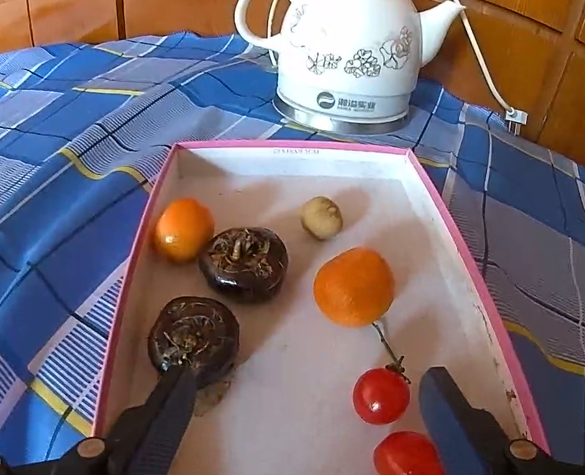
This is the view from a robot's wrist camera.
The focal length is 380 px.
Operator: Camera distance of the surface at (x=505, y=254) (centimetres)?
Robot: 25.2 cm
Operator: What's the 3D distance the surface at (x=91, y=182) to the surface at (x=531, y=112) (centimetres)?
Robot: 53.8 cm
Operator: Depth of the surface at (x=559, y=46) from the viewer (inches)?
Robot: 14.4 in
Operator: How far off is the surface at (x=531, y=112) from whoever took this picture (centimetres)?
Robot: 44.0 cm
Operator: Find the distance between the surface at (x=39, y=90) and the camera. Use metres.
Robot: 0.458 m
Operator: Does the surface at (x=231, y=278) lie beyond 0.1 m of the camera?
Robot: yes
